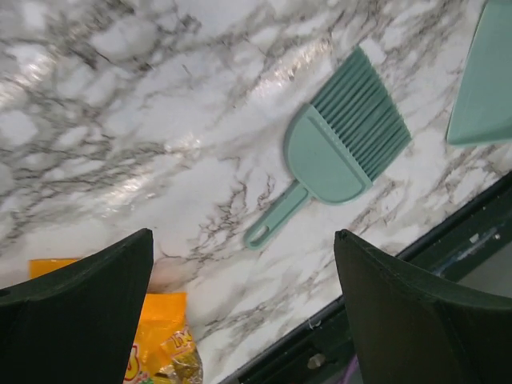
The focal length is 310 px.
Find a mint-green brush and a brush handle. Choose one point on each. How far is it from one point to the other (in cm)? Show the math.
Mint-green brush: at (346, 136), depth ≈ 29.1 cm
Brush handle: at (294, 199), depth ≈ 30.7 cm
Gap across the image ≈ 7.5 cm
Depth gap = 30.7 - 29.1 = 1.6 cm
Distance = √(gap across the image² + depth gap²) = √(7.5² + 1.6²) = 7.7 cm
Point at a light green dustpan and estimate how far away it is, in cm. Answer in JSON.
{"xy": [481, 120], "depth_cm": 35.5}
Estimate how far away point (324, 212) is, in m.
0.330
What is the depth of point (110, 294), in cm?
10.0
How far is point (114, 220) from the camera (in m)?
0.250
